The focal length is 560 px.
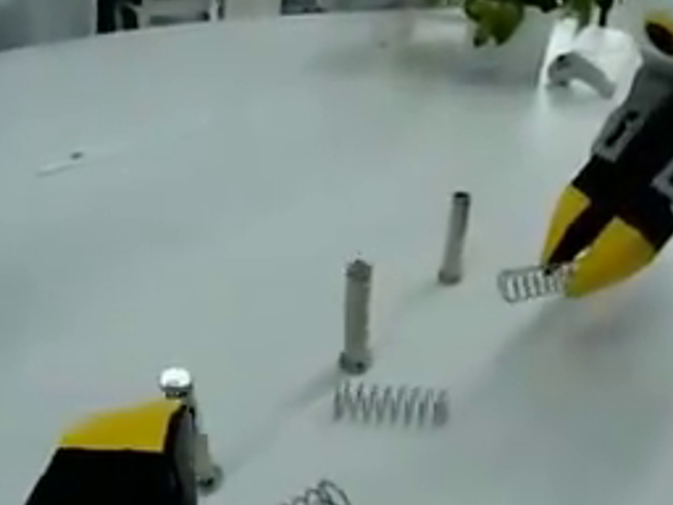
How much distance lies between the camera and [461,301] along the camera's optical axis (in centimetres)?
32.2

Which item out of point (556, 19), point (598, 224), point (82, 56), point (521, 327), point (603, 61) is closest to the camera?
point (598, 224)

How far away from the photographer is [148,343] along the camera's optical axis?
0.936 ft

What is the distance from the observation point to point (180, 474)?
0.098m

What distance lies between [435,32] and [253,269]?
3.268ft

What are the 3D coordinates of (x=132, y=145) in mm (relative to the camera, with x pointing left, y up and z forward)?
(204, 92, 514)

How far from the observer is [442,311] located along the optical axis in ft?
1.030

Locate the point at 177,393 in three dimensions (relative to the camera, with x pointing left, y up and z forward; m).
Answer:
(0.057, -0.049, 0.184)

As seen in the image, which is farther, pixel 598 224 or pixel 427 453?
pixel 598 224

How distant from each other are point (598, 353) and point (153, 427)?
246 millimetres

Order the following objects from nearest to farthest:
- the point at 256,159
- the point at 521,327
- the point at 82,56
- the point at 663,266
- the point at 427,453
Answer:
the point at 427,453 < the point at 521,327 < the point at 663,266 < the point at 256,159 < the point at 82,56

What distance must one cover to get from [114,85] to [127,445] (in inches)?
27.59

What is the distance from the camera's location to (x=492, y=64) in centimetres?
81.6

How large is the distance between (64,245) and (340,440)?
0.792ft

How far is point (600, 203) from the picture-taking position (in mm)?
261

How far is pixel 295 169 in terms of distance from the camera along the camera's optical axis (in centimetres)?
48.2

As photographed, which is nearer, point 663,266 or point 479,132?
point 663,266

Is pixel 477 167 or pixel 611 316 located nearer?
pixel 611 316

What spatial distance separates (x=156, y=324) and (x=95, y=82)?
0.546m

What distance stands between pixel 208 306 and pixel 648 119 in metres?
0.263

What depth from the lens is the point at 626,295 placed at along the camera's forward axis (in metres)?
0.320

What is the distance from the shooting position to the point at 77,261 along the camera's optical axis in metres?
0.345

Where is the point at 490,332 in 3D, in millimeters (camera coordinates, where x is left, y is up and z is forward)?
(-82, -45, 297)
